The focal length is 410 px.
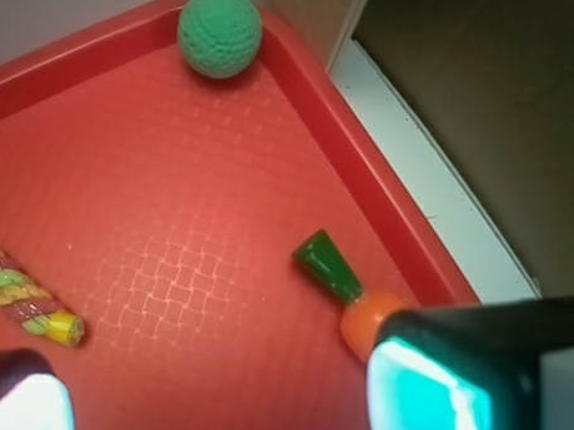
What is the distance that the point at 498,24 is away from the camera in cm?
17.5

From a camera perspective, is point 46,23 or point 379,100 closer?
point 46,23

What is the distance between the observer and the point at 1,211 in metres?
0.174

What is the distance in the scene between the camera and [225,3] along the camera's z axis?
18.8 cm

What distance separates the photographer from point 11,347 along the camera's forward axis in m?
0.158

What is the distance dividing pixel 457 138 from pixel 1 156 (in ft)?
0.747

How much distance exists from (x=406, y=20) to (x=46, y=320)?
218 millimetres

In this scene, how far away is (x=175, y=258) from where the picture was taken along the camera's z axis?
18.3cm

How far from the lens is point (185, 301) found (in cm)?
17.8

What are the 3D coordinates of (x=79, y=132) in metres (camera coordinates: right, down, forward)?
(-0.102, -0.042, 0.193)

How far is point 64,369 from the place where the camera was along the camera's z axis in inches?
6.29

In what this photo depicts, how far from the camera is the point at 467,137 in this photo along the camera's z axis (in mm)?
214

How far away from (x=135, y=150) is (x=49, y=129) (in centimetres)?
4.6

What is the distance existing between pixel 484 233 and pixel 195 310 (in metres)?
0.149

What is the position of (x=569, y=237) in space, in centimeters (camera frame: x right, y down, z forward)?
(12.5, 1.0, 19.0)

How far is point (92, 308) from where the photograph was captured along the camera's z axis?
0.556 feet

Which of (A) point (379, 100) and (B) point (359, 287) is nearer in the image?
(B) point (359, 287)

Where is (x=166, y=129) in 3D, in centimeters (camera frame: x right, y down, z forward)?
(-6.0, -4.4, 20.2)

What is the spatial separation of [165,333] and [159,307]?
12 mm

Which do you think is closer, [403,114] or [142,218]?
[142,218]

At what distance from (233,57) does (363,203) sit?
0.303 feet
